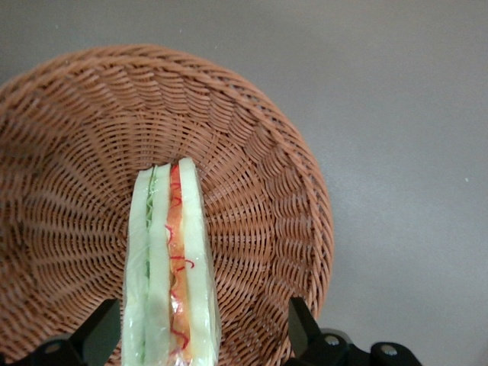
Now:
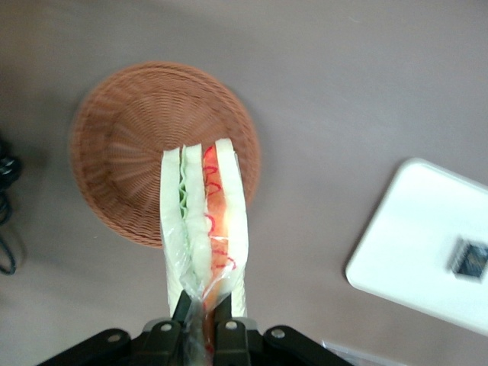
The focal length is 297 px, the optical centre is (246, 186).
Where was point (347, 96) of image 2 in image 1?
[474, 174]
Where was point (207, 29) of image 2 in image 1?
[260, 21]
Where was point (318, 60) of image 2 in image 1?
[436, 107]
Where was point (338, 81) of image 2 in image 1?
[464, 148]
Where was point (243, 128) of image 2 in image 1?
[311, 206]
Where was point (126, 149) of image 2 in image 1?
[66, 207]
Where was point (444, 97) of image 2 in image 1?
out of view
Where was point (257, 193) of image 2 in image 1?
hidden
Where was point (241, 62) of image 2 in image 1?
[310, 87]
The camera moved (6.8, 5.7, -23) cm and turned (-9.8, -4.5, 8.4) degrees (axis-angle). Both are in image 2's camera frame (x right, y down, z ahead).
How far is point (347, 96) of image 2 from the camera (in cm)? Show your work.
Same point in image 1: (474, 174)
Lens distortion: small
Corrected for the turn = (474, 174) rotated by (9.8, 4.5, -8.4) degrees = (513, 81)
Shift in x = 513 - 347 = 166 px
Pixels from centre = 513 - 246 = 267 px
Depth = (focal length * move right - pixels from centre * move ahead) / shift = (297 * 6.8 - 267 * (-23)) / 166 = (2019.6 - (-6141)) / 166 = 8160.6 / 166 = 49.2 cm
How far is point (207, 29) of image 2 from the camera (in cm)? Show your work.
Same point in image 1: (260, 21)
Lens distortion: small
Corrected for the turn = (260, 21) rotated by (9.8, 4.5, -8.4) degrees = (255, -56)
Shift in y = -56 - 29 = -85 px
Pixels from centre = -56 - 186 = -242 px
Depth = (focal length * move down - pixels from centre * move ahead) / shift = (297 * 5.7 - (-242) * (-23)) / (-85) = (1692.9 - 5566) / (-85) = -3873.1 / (-85) = 45.6 cm
